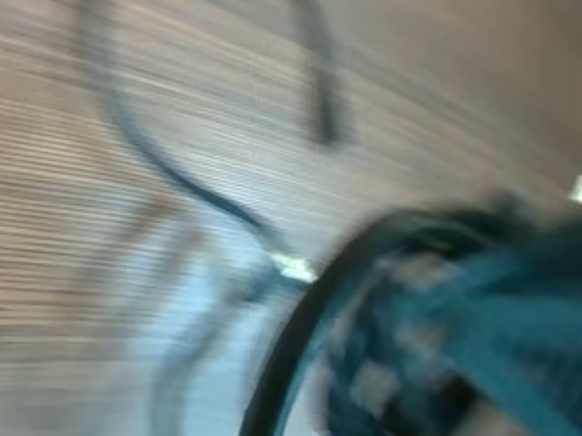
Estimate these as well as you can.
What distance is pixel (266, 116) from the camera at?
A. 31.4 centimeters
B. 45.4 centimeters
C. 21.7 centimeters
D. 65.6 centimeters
A
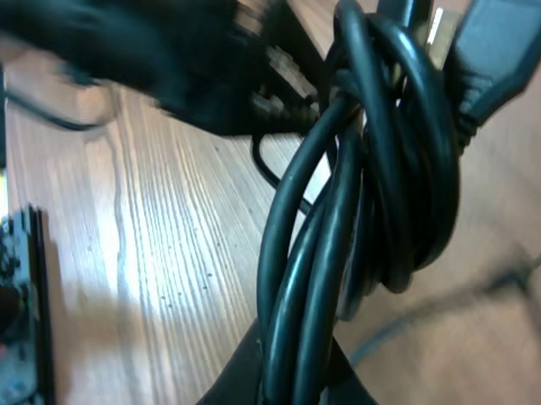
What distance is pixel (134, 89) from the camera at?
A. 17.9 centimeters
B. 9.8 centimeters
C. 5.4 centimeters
A
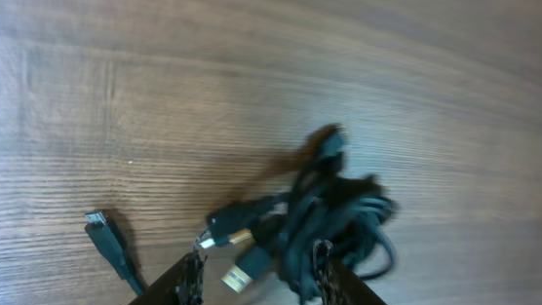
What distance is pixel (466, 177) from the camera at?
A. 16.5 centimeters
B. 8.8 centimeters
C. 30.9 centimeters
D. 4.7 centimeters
C
